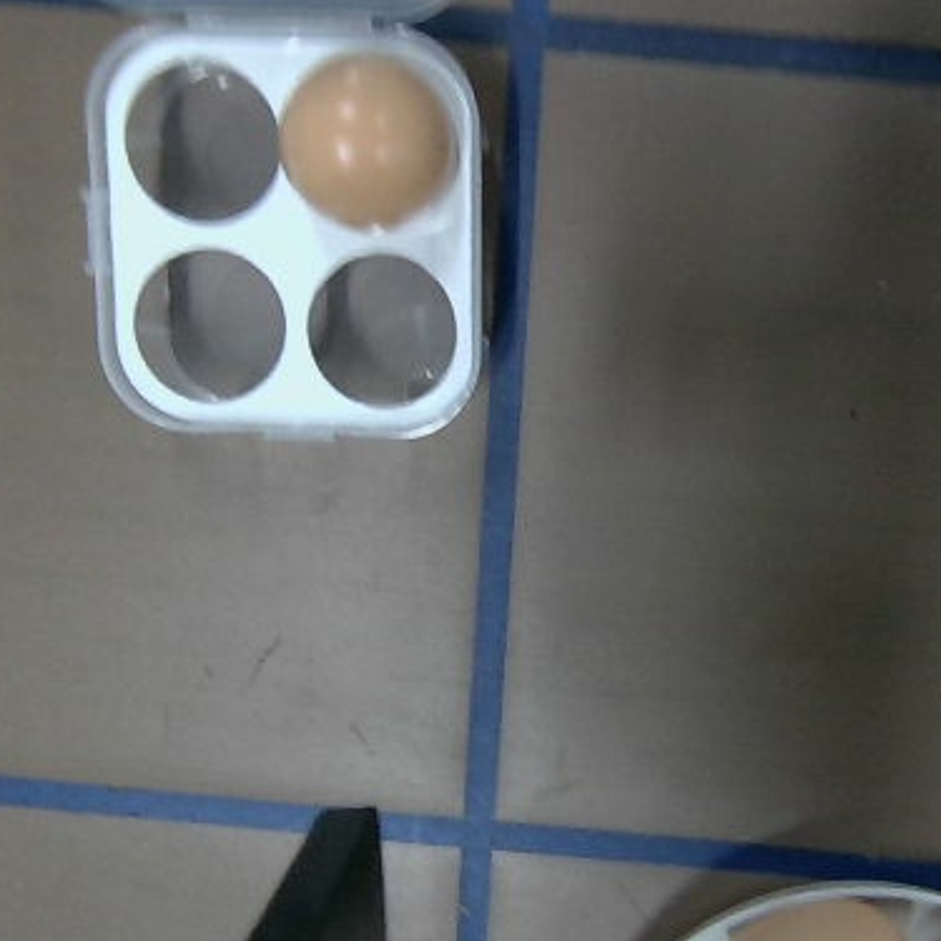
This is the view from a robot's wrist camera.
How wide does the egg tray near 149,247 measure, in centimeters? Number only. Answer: 10.2
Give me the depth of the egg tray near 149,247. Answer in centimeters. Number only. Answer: 30.8
